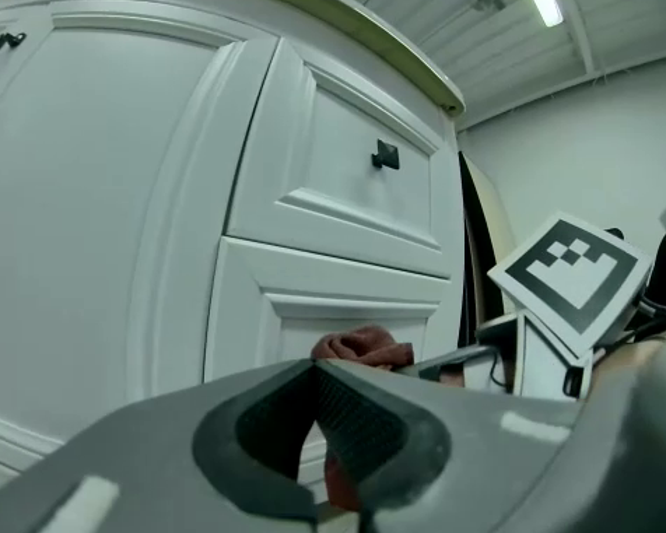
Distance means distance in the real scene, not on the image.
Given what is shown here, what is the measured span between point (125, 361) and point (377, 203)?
254 mm

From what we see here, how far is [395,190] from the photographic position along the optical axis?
0.769ft

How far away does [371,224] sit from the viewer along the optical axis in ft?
0.672

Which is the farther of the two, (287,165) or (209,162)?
(287,165)

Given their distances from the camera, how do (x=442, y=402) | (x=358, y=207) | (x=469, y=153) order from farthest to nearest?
(x=469, y=153) → (x=358, y=207) → (x=442, y=402)

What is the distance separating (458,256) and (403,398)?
296mm

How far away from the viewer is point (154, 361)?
0.330 ft

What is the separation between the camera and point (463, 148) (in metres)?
2.291

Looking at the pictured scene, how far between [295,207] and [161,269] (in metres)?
0.106

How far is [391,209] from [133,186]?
236 mm

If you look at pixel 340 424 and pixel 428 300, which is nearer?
pixel 340 424

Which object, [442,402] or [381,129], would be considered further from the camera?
[381,129]

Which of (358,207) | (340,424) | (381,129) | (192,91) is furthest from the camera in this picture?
(381,129)

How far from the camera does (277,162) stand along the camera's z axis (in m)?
0.150

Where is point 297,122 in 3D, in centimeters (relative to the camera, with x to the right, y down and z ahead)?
(-2.9, -12.8, 16.0)

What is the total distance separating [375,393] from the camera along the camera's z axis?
75mm

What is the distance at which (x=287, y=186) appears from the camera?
0.510 feet

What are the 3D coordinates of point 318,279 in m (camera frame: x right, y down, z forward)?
(-0.011, 0.010, 0.164)

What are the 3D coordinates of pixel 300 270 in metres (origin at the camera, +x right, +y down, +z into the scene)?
(-0.024, 0.003, 0.156)

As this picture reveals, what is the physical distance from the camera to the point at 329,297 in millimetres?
170

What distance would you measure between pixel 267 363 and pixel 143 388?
88 mm

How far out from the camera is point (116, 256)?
0.302ft

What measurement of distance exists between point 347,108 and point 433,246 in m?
0.197
